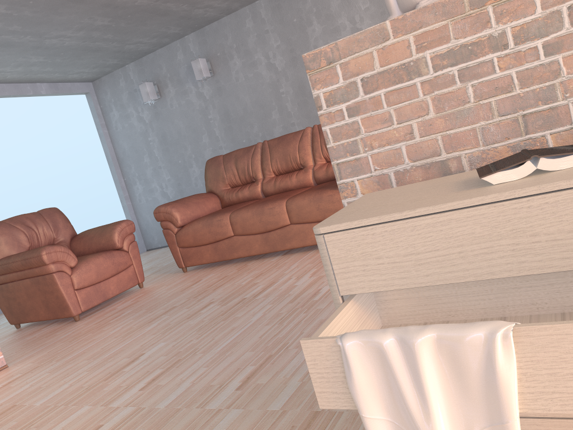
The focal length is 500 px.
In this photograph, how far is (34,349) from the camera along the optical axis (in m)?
3.34

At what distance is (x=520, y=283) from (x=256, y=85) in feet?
16.4

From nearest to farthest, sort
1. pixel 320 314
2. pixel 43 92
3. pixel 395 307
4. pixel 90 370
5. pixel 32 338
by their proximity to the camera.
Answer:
pixel 395 307 → pixel 320 314 → pixel 90 370 → pixel 32 338 → pixel 43 92

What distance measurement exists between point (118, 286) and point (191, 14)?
2.96 m

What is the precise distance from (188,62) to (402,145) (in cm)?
516

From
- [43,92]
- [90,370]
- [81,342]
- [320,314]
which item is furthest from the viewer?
[43,92]

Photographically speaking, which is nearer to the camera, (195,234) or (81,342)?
(81,342)

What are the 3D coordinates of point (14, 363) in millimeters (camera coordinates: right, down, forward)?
(-1706, 933, 3115)

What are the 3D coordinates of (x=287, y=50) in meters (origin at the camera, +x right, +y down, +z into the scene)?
(0.01, -1.79, 5.42)

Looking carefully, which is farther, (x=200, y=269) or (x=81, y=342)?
(x=200, y=269)

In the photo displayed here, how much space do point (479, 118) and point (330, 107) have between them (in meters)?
0.42

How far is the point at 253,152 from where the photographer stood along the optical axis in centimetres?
481

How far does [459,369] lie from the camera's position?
781 mm

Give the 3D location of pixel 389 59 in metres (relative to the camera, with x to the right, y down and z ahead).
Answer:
(0.29, -0.43, 1.37)

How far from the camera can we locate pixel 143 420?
5.96 ft

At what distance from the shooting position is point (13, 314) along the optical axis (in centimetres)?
410

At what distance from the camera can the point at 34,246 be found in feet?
14.1

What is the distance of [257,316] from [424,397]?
6.22 ft

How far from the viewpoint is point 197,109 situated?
6157mm

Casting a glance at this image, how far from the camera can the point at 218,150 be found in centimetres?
616

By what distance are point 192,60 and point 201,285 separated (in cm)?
329

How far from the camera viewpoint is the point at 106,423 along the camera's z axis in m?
1.88
